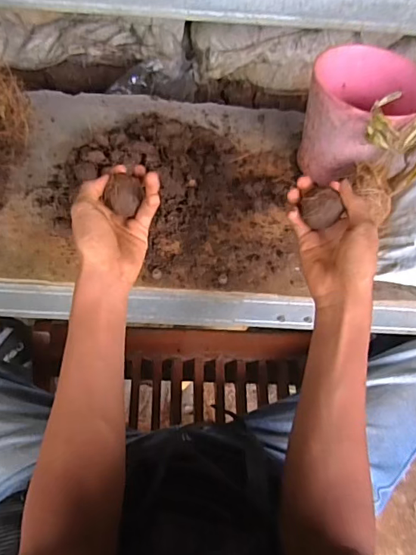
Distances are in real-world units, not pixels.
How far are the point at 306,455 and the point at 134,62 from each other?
1063 mm

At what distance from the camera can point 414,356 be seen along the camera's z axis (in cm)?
65.2

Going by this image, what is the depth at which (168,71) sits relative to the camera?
1.136 meters

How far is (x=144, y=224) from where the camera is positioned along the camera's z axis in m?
0.468

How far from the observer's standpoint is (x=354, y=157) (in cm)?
65.9

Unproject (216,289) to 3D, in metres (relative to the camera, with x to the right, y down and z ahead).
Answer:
(0.009, 0.016, 0.595)

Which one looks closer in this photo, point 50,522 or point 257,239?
point 50,522

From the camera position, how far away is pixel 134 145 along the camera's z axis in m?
0.672

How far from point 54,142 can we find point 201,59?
0.610 meters

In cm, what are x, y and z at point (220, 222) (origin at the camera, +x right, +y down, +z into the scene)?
(1.5, -7.5, 66.2)

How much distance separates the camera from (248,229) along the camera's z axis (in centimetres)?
66.6

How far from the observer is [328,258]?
500 mm

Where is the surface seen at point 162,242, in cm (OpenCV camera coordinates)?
(-6.3, -4.6, 62.5)

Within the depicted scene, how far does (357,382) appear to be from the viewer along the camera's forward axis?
0.444 meters

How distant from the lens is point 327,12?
25.56 inches

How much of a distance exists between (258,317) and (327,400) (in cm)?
22.8

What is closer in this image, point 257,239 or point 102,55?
point 257,239

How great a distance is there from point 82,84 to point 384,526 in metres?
1.255

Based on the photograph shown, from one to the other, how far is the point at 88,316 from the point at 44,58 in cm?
100.4

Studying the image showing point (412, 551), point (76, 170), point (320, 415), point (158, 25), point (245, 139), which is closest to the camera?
point (320, 415)

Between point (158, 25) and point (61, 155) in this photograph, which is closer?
point (61, 155)

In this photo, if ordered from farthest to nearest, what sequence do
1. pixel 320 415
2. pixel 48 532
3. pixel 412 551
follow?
pixel 412 551 → pixel 320 415 → pixel 48 532

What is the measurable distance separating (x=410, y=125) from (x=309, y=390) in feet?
1.193
